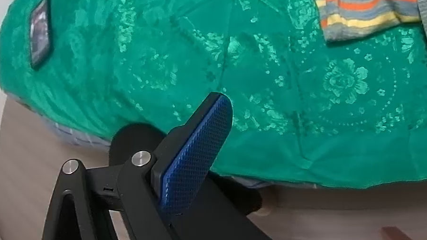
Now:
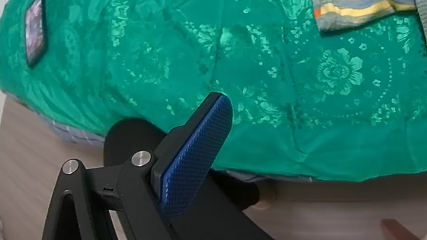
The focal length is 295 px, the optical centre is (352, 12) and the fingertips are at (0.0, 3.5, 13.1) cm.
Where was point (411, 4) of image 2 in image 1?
[416, 15]
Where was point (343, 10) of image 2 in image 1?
[349, 21]
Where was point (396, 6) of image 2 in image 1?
[401, 17]
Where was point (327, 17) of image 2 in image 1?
[333, 28]
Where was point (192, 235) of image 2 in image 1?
out of view
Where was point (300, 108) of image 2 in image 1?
[306, 116]
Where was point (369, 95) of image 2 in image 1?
[373, 103]
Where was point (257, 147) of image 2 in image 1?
[261, 153]
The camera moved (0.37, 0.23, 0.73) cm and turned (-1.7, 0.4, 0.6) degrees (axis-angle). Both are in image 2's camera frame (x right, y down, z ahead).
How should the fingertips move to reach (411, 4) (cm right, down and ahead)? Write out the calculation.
In image 1: (416, 15)
Lens distortion: small
Corrected for the turn = (416, 15) rotated by (1.7, -0.4, -0.6) degrees = (414, 6)
Shift in x = 414 - 411 = 3 px, too small to triangulate
Depth by eye: about 31.4 cm
Right of the camera = (x - centre x) * depth / focal length = (411 - 352) * 31.4 / 295 = 6.3 cm
Down from the camera = (y - centre y) * depth / focal length = (4 - 12) * 31.4 / 295 = -0.9 cm
From the fingertips = (right, down, depth) - fingertips = (6.3, -0.9, 31.4) - (0.0, 3.5, 13.1) = (6.3, -4.4, 18.3) cm
Would the fingertips close on that exact spot? no
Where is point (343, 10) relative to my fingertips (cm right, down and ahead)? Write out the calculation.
In image 1: (349, 21)
Lens distortion: small
Corrected for the turn = (349, 21) rotated by (1.7, -0.4, -0.6) degrees = (347, 12)
Shift in x = 347 - 343 = 4 px, too small to triangulate
Depth by eye: about 31.5 cm
Right of the camera = (x - centre x) * depth / focal length = (343 - 352) * 31.5 / 295 = -1.0 cm
Down from the camera = (y - centre y) * depth / focal length = (10 - 12) * 31.5 / 295 = -0.2 cm
From the fingertips = (right, down, depth) - fingertips = (-1.0, -0.2, 31.5) - (0.0, 3.5, 13.1) = (-1.0, -3.7, 18.4) cm
Would the fingertips close on that exact spot? no
